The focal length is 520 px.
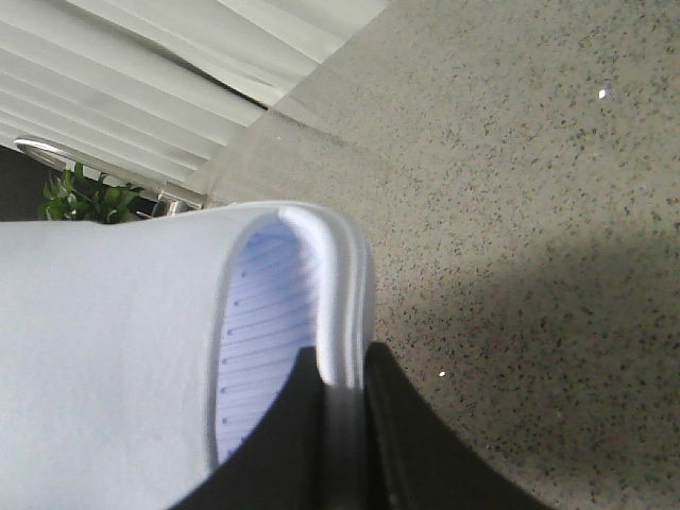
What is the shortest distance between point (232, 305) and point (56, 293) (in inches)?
2.14

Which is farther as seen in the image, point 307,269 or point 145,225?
point 145,225

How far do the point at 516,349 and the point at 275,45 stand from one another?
23.55 inches

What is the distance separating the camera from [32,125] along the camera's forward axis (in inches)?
54.93

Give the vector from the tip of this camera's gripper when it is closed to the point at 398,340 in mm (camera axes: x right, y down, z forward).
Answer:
(37, 34, 235)

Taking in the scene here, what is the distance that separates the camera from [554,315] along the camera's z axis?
0.252 metres

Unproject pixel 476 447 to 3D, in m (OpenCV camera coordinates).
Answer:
(0.067, 0.103, 0.264)

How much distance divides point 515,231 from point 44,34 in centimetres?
87.7

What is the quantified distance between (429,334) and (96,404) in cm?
22.1

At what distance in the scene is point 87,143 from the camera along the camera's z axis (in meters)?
1.435

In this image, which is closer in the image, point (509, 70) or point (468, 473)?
point (468, 473)

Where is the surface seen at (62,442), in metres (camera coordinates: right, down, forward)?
(-0.077, 0.054, 0.143)

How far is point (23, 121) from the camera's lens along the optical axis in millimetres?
1380

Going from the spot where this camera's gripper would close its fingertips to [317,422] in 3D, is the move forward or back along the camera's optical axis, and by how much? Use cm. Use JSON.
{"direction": "back", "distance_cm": 3.4}

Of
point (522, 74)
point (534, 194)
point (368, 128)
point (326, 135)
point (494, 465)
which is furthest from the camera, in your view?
point (326, 135)

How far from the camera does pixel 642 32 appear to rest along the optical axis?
26.8 centimetres

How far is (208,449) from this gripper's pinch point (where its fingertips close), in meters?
0.043

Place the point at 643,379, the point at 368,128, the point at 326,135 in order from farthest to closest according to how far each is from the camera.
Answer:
the point at 326,135
the point at 368,128
the point at 643,379

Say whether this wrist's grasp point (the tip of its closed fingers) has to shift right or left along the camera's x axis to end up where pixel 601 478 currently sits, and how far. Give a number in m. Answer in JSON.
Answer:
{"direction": "right", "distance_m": 0.100}

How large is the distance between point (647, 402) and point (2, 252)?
24.4 cm

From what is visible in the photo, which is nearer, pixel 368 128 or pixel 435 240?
pixel 435 240

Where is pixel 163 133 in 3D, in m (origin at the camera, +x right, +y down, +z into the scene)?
(-0.423, -0.259, 1.223)

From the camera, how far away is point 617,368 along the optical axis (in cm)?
21.6

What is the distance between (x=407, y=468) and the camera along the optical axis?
0.226 feet

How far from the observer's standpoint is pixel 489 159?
338 mm

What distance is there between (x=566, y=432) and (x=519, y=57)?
0.242m

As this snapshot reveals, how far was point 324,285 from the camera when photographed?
0.358 ft
